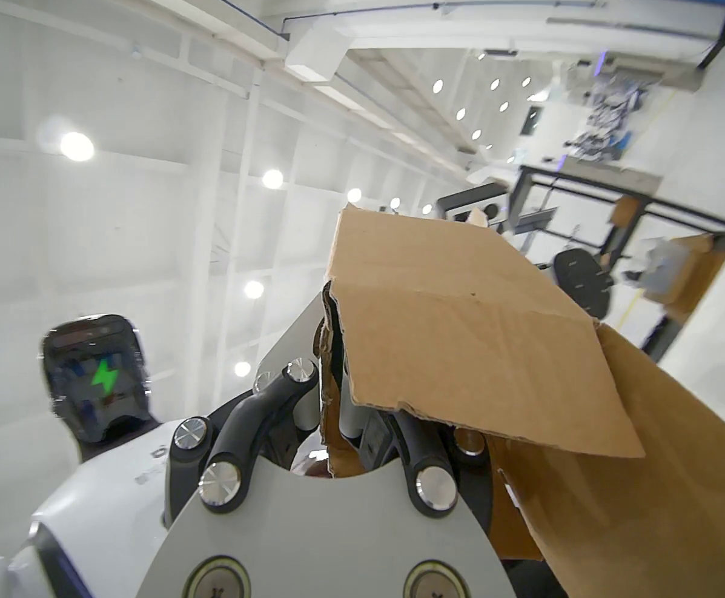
Question: What's the camera depth reading for the spot at pixel 187,352, in m?
Answer: 3.37 m

Question: Quick check: how far is the spot at pixel 72,340 from the spot at pixel 200,190, in m?
Answer: 3.07 m

Question: how far is it the spot at pixel 145,563 to the spot at pixel 320,129
(Unit: m)
Answer: 4.26 m

Question: Distance of the spot at pixel 72,340 from the lens, in m?
Answer: 0.43 m

Question: With the spot at pixel 45,198 as zero, what's the depth of the spot at pixel 200,190, in m?
Answer: 0.81 m

